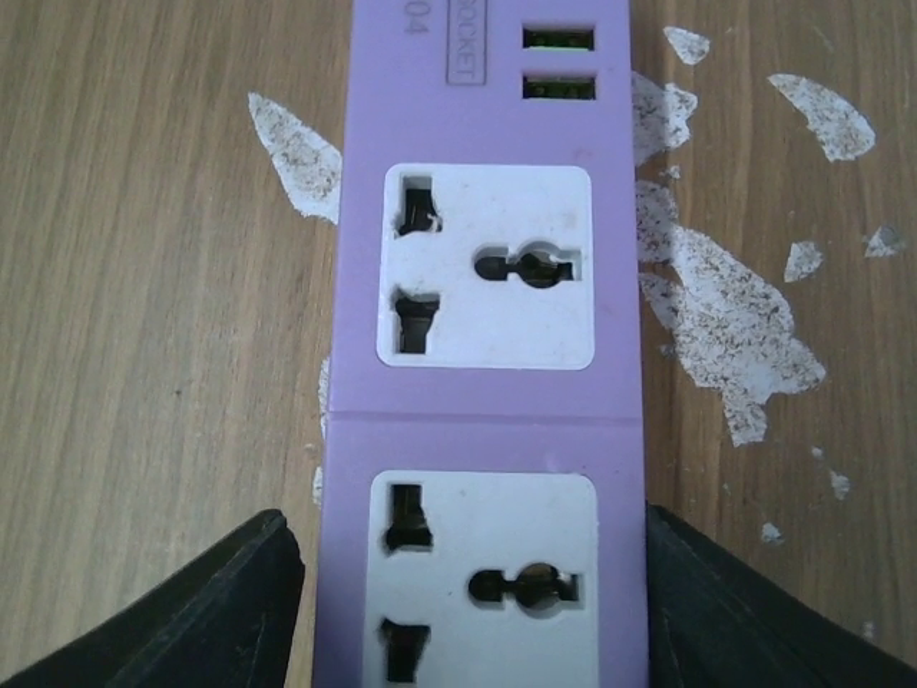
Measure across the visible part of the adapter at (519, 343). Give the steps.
Physical span ≈ 4.9 cm
Opposite edges: (333, 343), (638, 343)
Apparent span = 638 - 333 = 305 px
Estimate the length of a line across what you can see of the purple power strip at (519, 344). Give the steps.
Physical span ≈ 4.9 cm
Opposite edges: (333, 344), (638, 344)
Apparent span = 638 - 333 = 305 px
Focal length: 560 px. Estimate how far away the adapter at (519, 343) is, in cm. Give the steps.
Depth = focal length · physical span / apparent span = 560 · 4.9 / 305 = 9.0 cm
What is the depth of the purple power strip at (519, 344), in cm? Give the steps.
Depth = focal length · physical span / apparent span = 560 · 4.9 / 305 = 9.0 cm
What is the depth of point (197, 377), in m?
0.12
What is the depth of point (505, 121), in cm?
9.8
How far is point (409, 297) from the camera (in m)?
0.09
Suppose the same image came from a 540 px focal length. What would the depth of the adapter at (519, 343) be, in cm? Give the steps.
Depth = focal length · physical span / apparent span = 540 · 4.9 / 305 = 8.7 cm
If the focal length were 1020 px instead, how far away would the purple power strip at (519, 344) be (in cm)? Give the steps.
Depth = focal length · physical span / apparent span = 1020 · 4.9 / 305 = 16.4 cm
